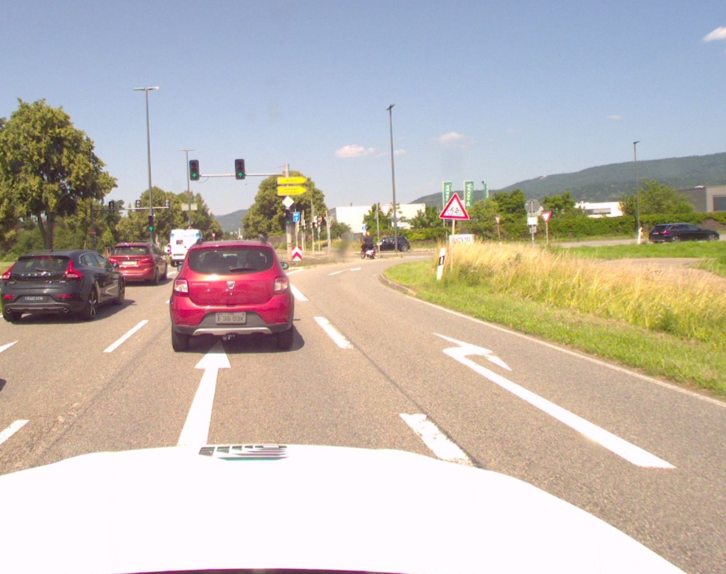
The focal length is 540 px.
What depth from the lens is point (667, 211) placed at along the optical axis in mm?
69901

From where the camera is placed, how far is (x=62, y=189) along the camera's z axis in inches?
2139

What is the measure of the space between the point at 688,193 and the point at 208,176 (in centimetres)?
5827

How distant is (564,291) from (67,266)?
34.3ft

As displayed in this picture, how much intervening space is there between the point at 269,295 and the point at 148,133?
32.2 metres

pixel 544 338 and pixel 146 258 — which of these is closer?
pixel 544 338

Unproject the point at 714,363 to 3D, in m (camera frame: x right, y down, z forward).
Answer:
(3.72, 0.79, 7.17)

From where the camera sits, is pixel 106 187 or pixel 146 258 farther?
pixel 106 187

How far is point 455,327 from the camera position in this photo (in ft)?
32.1

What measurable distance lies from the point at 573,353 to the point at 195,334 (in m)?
4.82

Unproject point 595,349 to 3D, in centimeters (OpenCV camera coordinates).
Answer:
(284, 75, 795)

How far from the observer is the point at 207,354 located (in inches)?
283

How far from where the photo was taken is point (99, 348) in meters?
7.25

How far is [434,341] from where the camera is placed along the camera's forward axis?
27.4 feet

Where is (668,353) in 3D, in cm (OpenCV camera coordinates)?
(347, 74, 758)

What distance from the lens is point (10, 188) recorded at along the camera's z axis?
46.5m

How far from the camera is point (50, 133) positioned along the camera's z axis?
153 feet

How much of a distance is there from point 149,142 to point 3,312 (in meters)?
26.9

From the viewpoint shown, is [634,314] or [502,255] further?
[502,255]

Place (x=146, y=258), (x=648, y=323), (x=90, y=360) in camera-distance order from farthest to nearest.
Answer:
(x=146, y=258) > (x=648, y=323) > (x=90, y=360)

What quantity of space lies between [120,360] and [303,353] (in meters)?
2.41

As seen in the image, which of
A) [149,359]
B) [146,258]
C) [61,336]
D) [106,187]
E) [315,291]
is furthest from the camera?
[106,187]

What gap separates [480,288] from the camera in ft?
49.5
